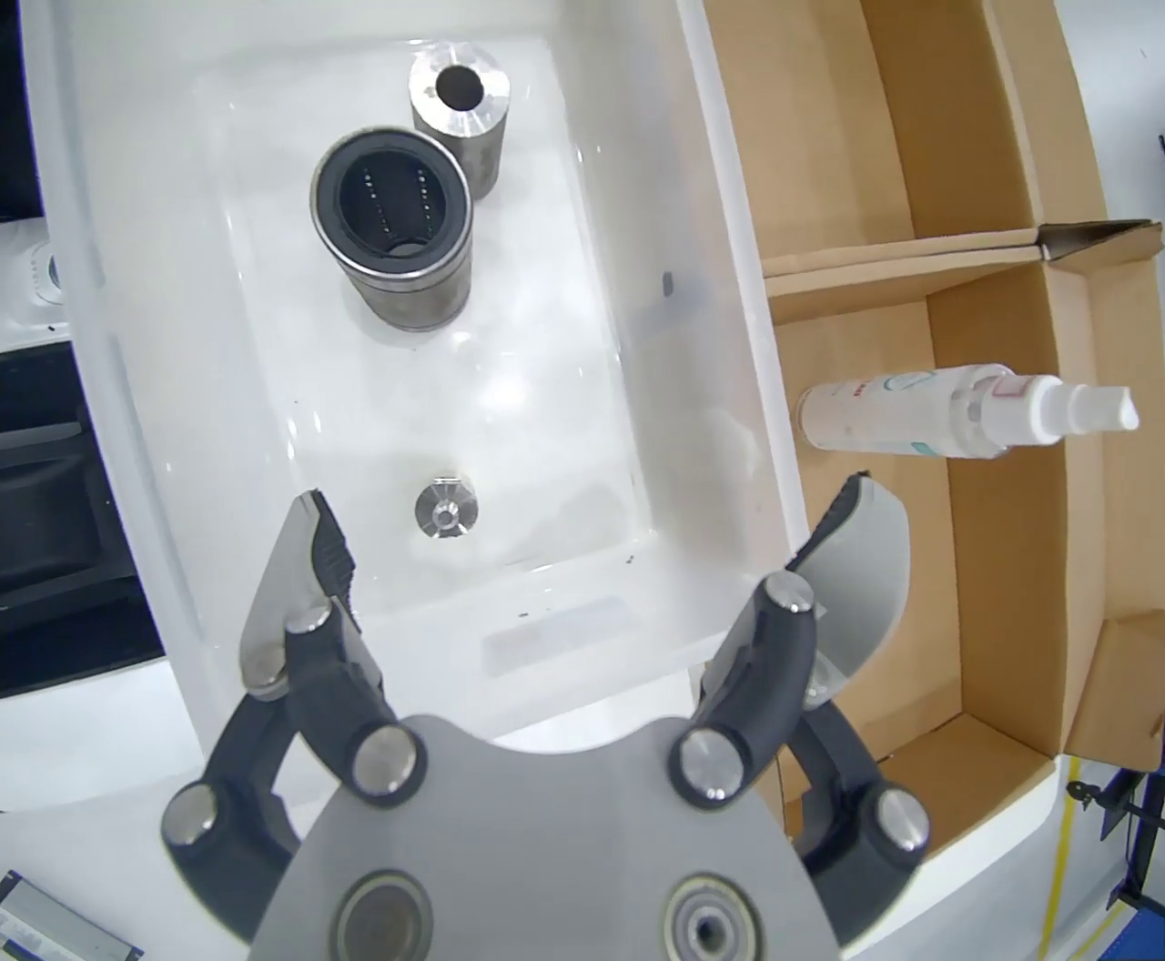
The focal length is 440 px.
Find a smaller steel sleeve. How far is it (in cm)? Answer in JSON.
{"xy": [460, 109], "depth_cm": 16.5}
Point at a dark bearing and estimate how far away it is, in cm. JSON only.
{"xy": [394, 237], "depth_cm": 19.6}
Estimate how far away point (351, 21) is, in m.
0.184
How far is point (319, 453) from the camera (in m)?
0.202
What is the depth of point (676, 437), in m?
0.204
